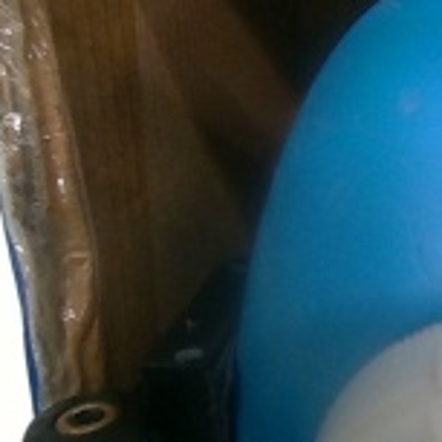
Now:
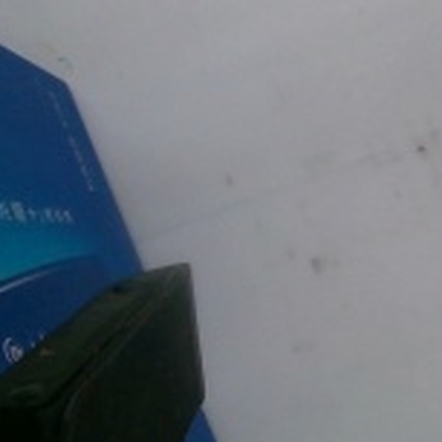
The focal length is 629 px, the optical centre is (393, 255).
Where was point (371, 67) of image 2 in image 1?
out of view
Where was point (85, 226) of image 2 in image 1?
out of view
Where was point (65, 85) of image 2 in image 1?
out of view
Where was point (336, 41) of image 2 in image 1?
out of view
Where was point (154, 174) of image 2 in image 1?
out of view
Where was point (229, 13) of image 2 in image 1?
out of view
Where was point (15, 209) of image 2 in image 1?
out of view
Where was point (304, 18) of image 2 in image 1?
out of view
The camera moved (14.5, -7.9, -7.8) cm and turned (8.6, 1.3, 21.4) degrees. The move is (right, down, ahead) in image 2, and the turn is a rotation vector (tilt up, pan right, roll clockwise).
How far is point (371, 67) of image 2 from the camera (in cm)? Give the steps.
Match in image 1: out of view, so can't triangulate
Estimated depth ≈ 30.6 cm
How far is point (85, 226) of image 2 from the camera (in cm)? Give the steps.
Match in image 1: out of view, so can't triangulate
Estimated depth ≈ 25.4 cm
